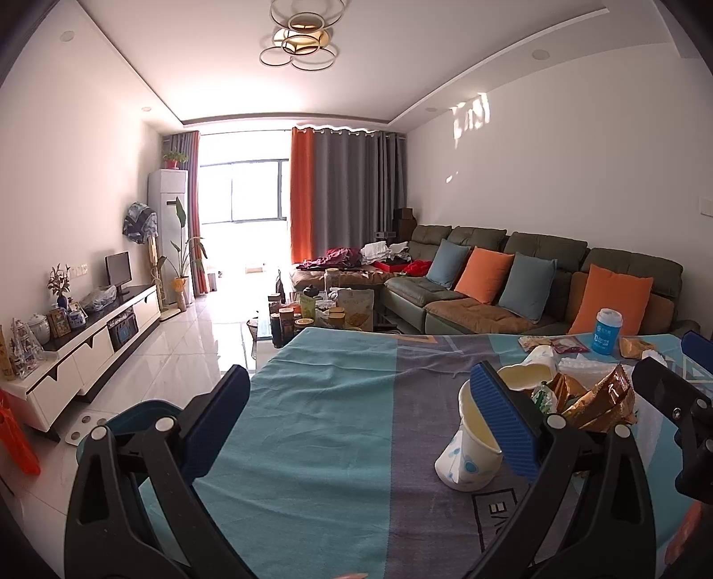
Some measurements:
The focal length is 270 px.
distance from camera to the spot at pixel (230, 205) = 370 centimetres
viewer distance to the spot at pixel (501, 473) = 18 centimetres
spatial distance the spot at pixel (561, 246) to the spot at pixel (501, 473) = 178 centimetres
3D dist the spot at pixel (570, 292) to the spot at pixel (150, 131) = 451 centimetres
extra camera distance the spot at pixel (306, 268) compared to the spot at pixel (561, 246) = 142 centimetres
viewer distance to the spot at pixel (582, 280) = 119 centimetres
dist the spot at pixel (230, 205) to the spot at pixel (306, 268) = 195 centimetres
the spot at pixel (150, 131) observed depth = 228 centimetres
